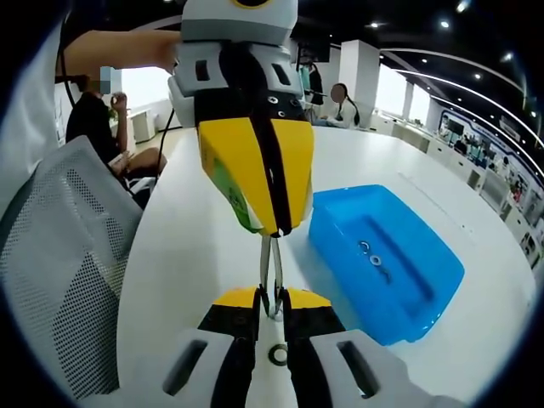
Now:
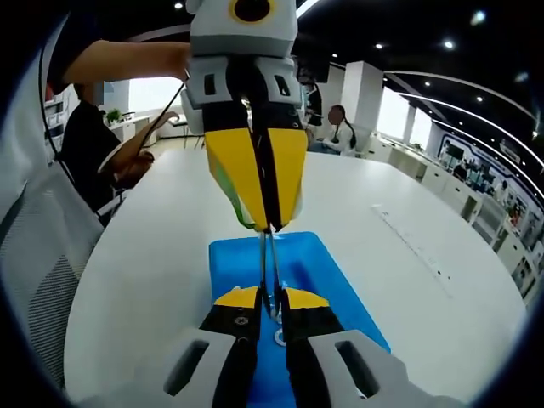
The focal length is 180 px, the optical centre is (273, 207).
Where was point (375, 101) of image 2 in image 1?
[373, 79]
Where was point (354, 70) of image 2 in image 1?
[350, 49]
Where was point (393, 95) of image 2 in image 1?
[390, 72]
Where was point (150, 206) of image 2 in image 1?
[194, 180]
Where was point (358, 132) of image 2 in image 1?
[361, 109]
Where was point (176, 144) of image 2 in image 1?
[176, 134]
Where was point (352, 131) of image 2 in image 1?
[355, 108]
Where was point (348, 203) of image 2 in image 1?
[380, 169]
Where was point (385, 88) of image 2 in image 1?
[382, 66]
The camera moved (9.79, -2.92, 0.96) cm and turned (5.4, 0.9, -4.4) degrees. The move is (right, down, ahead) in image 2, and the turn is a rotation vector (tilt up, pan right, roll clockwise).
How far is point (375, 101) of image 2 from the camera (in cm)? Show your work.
In image 1: (373, 79)
Lens distortion: too large to triangulate
Estimated depth ≈ 323.9 cm
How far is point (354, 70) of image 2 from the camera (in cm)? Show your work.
In image 1: (350, 49)
Lens distortion: too large to triangulate
Estimated depth ≈ 294.3 cm
